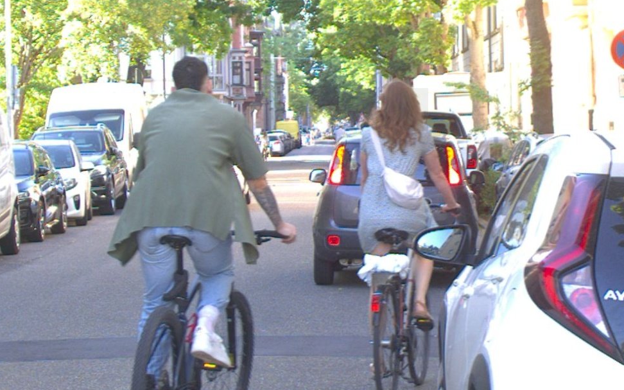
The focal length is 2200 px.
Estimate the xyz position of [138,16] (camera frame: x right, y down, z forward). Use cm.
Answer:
(-485, -498, 6167)

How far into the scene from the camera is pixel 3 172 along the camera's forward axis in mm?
26511

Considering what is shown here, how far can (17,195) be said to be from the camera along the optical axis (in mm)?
27335

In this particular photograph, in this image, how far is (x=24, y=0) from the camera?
58249mm

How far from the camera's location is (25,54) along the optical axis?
6527cm

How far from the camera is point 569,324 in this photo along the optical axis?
6.33 meters

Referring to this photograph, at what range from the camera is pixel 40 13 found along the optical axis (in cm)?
6602

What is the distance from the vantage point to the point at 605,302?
21.2 feet

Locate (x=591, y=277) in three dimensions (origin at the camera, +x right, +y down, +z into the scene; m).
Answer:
(0.82, 0.24, 6.46)

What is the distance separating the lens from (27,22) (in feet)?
191

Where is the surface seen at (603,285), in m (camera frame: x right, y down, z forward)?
(0.85, 0.26, 6.43)

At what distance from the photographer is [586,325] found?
636cm
